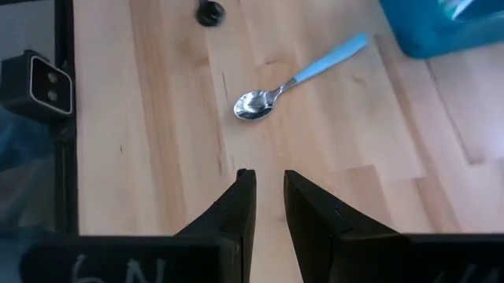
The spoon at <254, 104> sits 0.147 meters from the gripper's fingertips.
